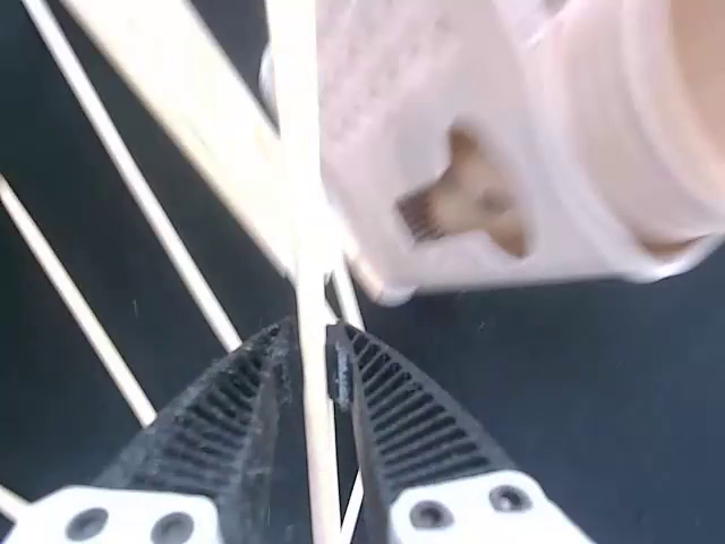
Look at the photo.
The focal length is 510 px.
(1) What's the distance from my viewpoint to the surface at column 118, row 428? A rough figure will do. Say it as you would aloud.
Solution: two hundred twenty-two millimetres
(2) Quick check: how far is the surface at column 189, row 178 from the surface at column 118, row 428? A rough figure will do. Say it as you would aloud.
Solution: one hundred sixteen millimetres
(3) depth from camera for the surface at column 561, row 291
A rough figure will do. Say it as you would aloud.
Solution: three hundred twenty-one millimetres
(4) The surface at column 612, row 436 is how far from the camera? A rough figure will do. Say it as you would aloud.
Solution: three hundred twenty-five millimetres
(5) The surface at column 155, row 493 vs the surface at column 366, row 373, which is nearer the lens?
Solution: the surface at column 155, row 493
